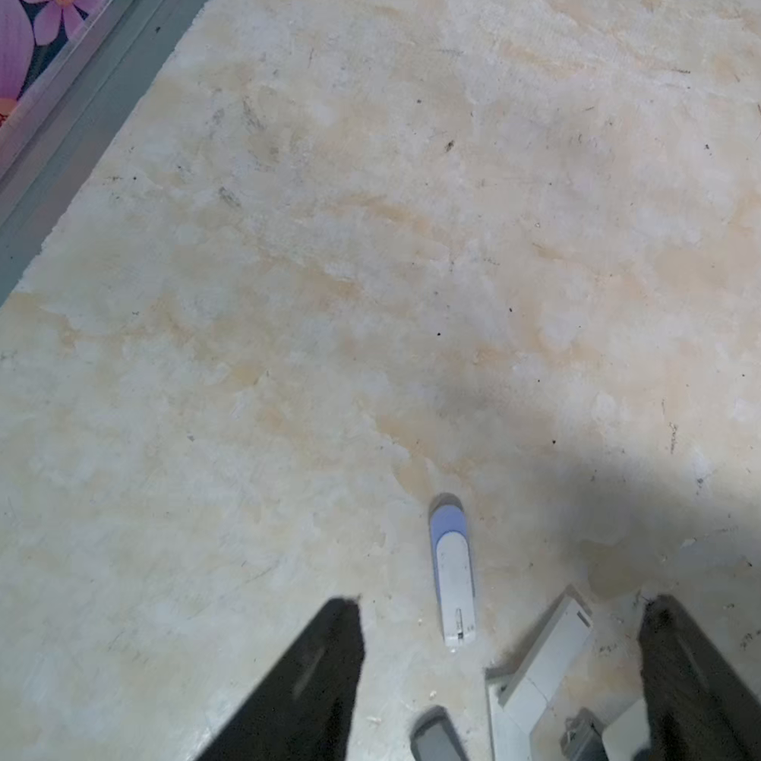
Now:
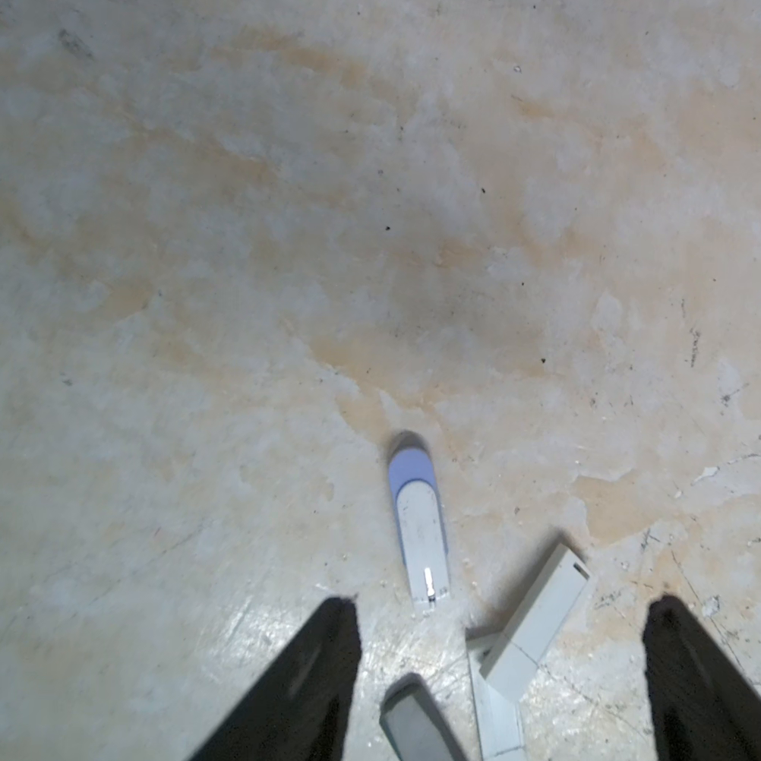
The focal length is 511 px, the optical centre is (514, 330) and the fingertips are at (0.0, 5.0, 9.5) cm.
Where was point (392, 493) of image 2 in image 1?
[432, 542]
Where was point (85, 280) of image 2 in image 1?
[214, 361]
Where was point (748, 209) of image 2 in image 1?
[711, 333]
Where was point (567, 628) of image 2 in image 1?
[572, 675]
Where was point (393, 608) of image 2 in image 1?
[427, 645]
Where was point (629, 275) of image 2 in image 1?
[621, 378]
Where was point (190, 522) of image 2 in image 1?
[270, 557]
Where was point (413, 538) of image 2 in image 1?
[447, 581]
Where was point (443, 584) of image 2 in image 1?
[470, 623]
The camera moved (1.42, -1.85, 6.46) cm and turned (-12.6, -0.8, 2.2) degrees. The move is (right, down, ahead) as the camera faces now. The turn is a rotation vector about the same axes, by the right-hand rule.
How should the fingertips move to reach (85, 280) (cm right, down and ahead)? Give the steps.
In image 1: (214, 361)
Lens distortion: small
Without the rotation = (214, 361) rotated by (12.6, 0.8, -2.2) degrees = (220, 260)
Disparity in x = 220 − 85 = 135 px
Pixels from centre = 220 − 514 = -294 px
Depth = (focal length × move right − pixels from centre × move ahead) / disparity = (511 × 1.42 − (-294) × 6.46) / 135 = (725.62 − (-1899.24)) / 135 = 2624.86 / 135 = 19.4 cm
Right of the camera = (x − centre x) × depth / focal length = (85 − 514) × 19.4 / 511 = -16.3 cm
Down from the camera = (y − centre y) × depth / focal length = (280 − 330) × 19.4 / 511 = -1.9 cm
From the fingertips = (right, down, depth) − fingertips = (-16.3, -1.9, 19.4) − (0.0, 5.0, 9.5) = (-16.3, -6.9, 9.9) cm
Between the fingers? no
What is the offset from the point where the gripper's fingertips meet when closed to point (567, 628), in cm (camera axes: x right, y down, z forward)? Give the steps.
In image 1: (572, 675)
Lens distortion: small
Without the rotation = (572, 675) rotated by (12.6, 0.8, -2.2) degrees = (582, 529)
Disparity in y = 529 − 628 = -99 px
Pixels from centre = 529 − 330 = 199 px
Depth = (focal length × move down − pixels from centre × move ahead) / disparity = (511 × (-1.85) − 199 × 6.46) / (-99) = (-945.35 − 1285.54) / (-99) = -2230.89 / (-99) = 22.5 cm
Right of the camera ≈ 2.4 cm
Down from the camera ≈ 12.3 cm
From the fingertips = (right, down, depth) − fingertips = (2.4, 12.3, 22.5) − (0.0, 5.0, 9.5) = (2.4, 7.3, 13.0) cm
Between the fingers? no
